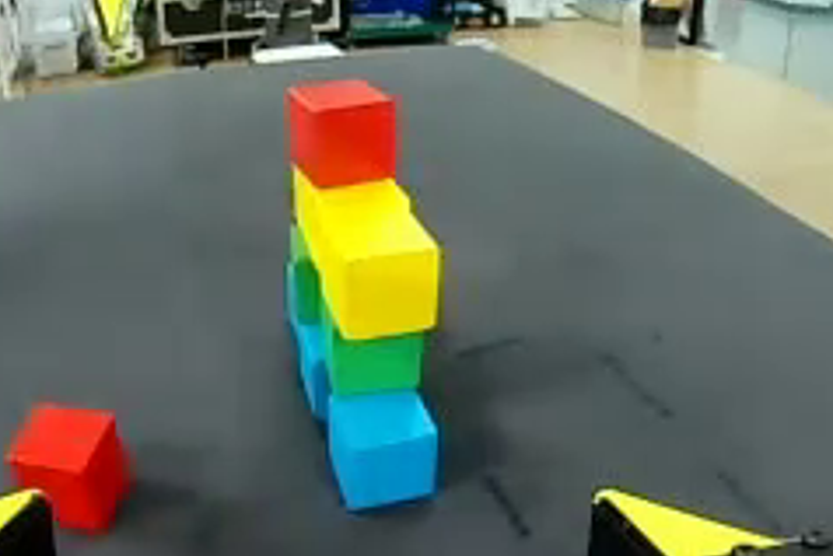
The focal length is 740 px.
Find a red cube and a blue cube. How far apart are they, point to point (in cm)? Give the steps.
Red cube: pixel (64, 452), depth ≈ 22.3 cm
Blue cube: pixel (383, 442), depth ≈ 23.0 cm
Gap across the image ≈ 10.4 cm
Depth gap = 23.0 - 22.3 = 0.7 cm
Total distance = √(gap across the image² + depth gap²) = √(10.4² + 0.7²) = 10.4 cm
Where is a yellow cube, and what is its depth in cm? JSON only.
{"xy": [376, 260], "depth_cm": 21.9}
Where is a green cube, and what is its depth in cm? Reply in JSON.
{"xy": [369, 365], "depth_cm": 24.4}
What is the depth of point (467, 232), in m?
0.419
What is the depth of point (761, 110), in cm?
302.6
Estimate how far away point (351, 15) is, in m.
4.076
